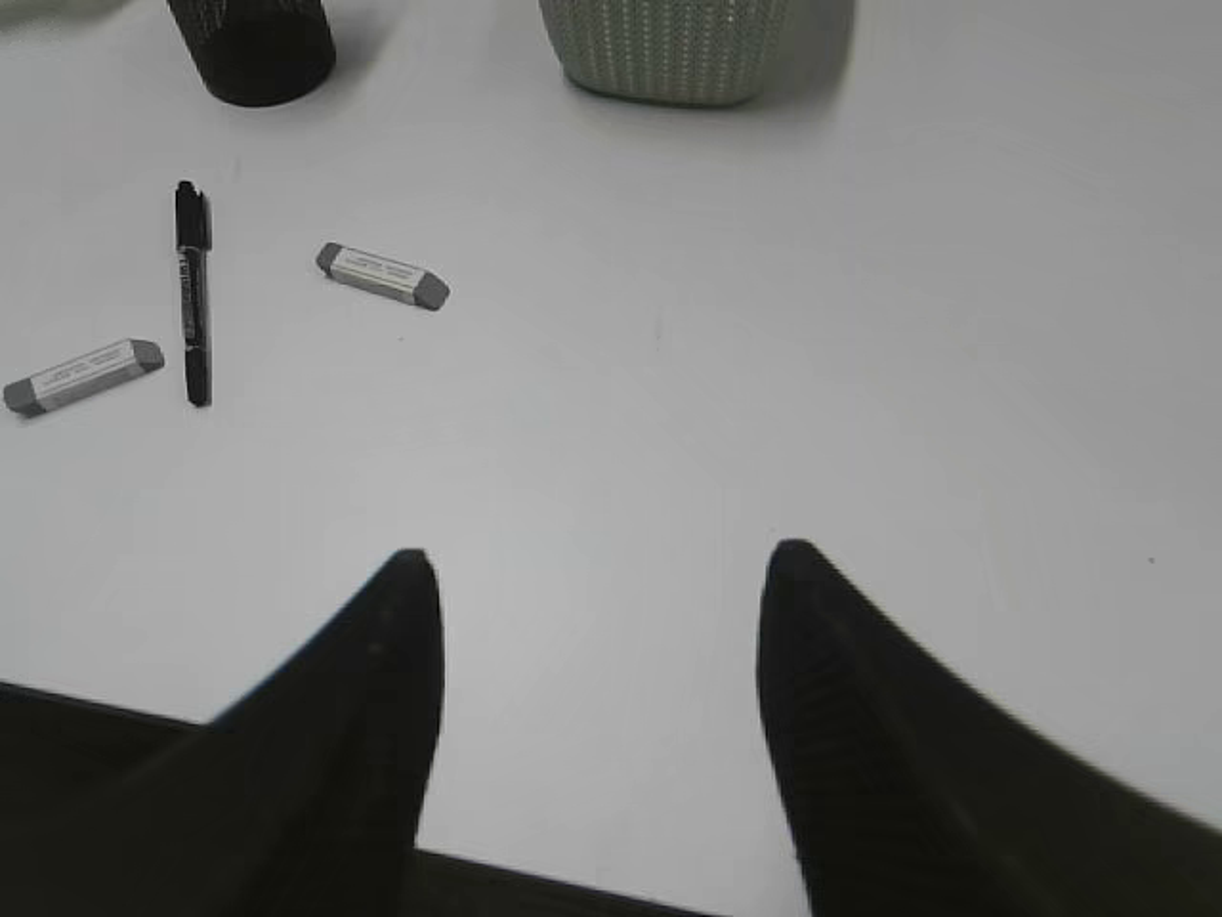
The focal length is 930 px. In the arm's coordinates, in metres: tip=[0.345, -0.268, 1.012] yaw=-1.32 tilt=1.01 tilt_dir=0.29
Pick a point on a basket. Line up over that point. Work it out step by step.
Basket: pixel (676, 52)
Where the gripper would land: (641, 883)
Gap right in the picture ≈ 0.035 m
Gap up in the picture ≈ 0.381 m
Picture right, in the arm's axes = (cos(yaw), sin(yaw)) = (cos(-1.32), sin(-1.32)) = (0.248, -0.969)
Picture up, in the arm's axes = (-sin(yaw), cos(yaw)) = (0.969, 0.248)
Move = gap right * picture right + gap up * picture up = 0.035 * (0.248, -0.969) + 0.381 * (0.969, 0.248) = (0.378, 0.061) m
Goal = tip + move = (0.345, -0.268) + (0.378, 0.061) = (0.723, -0.207) m
Length of the move = sqrt(0.378^2 + 0.061^2) = 0.383 m
Lined up to begin with (within 0.02 m)? 0.383 >= 0.02, so no
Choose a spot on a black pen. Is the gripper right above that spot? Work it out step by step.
Black pen: pixel (188, 201)
Where the gripper would land: (641, 883)
Gap right in the picture ≈ -0.218 m
Gap up in the picture ≈ 0.320 m
Picture right, in the arm's axes = (cos(yaw), sin(yaw)) = (cos(-1.32), sin(-1.32)) = (0.248, -0.969)
Picture up, in the arm's axes = (-sin(yaw), cos(yaw)) = (0.969, 0.248)
Move = gap right * picture right + gap up * picture up = -0.218 * (0.248, -0.969) + 0.320 * (0.969, 0.248) = (0.256, 0.291) m
Goal = tip + move = (0.345, -0.268) + (0.256, 0.291) = (0.601, 0.023) m
Length of the move = sqrt(0.256^2 + 0.291^2) = 0.388 m
Lined up (within 0.02 m)? 0.388 >= 0.02, so no
